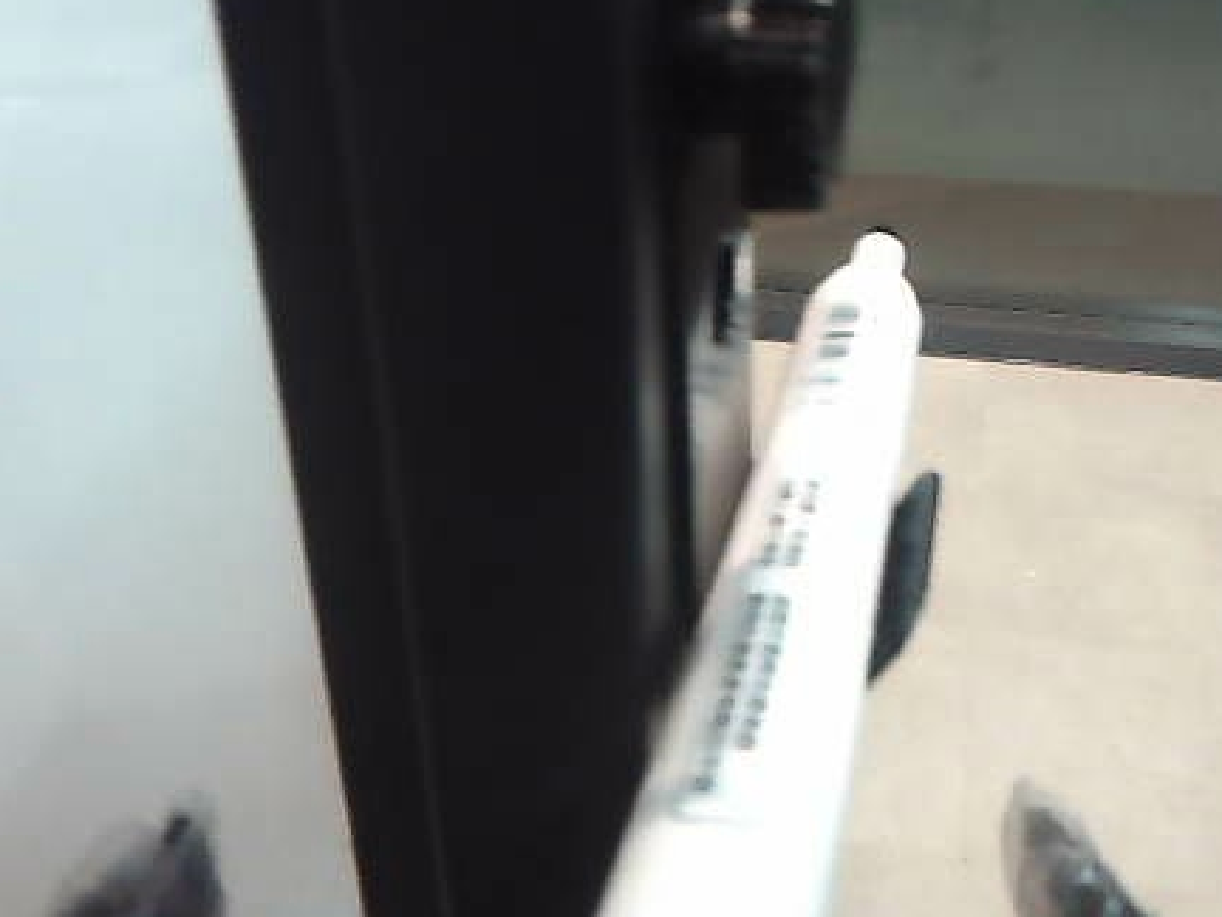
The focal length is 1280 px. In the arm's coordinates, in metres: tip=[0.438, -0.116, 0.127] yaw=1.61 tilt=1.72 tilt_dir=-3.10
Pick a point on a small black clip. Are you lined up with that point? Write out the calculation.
Small black clip: pixel (900, 578)
Spot straight below the gripper: (614, 833)
Error right in the picture ≈ 0.024 m
Error up in the picture ≈ 0.026 m
Picture right, in the arm's axes = (cos(yaw), sin(yaw)) = (cos(1.61), sin(1.61)) = (-0.039, 0.999)
Picture up, in the arm's axes = (-sin(yaw), cos(yaw)) = (-0.999, -0.039)
Move = error right · picture right + error up · picture up = 0.024 · (-0.039, 0.999) + 0.026 · (-0.999, -0.039) = (-0.027, 0.023) m
New position = tip + move = (0.438, -0.116) + (-0.027, 0.023) = (0.411, -0.093) m
Distance to move = √((-0.027)² + 0.023²) = 0.035 m
Lined up (within 0.02 m)? 0.035 ≥ 0.02, so no
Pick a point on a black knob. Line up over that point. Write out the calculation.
Black knob: pixel (765, 26)
Spot straight below the gripper: (614, 833)
Error right in the picture ≈ 0.009 m
Error up in the picture ≈ 0.012 m
Picture right, in the arm's axes = (cos(yaw), sin(yaw)) = (cos(1.61), sin(1.61)) = (-0.039, 0.999)
Picture up, in the arm's axes = (-sin(yaw), cos(yaw)) = (-0.999, -0.039)
Move = error right · picture right + error up · picture up = 0.009 · (-0.039, 0.999) + 0.012 · (-0.999, -0.039) = (-0.012, 0.009) m
New position = tip + move = (0.438, -0.116) + (-0.012, 0.009) = (0.426, -0.107) m
Distance to move = √((-0.012)² + 0.009²) = 0.015 m
Already lined up (within 0.02 m)? 0.015 < 0.02, so yes
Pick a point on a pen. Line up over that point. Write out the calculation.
Pen: pixel (776, 618)
Spot straight below the gripper: (614, 833)
Error right in the picture ≈ 0.012 m
Error up in the picture ≈ 0.013 m
Picture right, in the arm's axes = (cos(yaw), sin(yaw)) = (cos(1.61), sin(1.61)) = (-0.039, 0.999)
Picture up, in the arm's axes = (-sin(yaw), cos(yaw)) = (-0.999, -0.039)
Move = error right · picture right + error up · picture up = 0.012 · (-0.039, 0.999) + 0.013 · (-0.999, -0.039) = (-0.013, 0.011) m
New position = tip + move = (0.438, -0.116) + (-0.013, 0.011) = (0.425, -0.105) m
Distance to move = √((-0.013)² + 0.011²) = 0.017 m
Already lined up (within 0.02 m)? 0.017 < 0.02, so yes
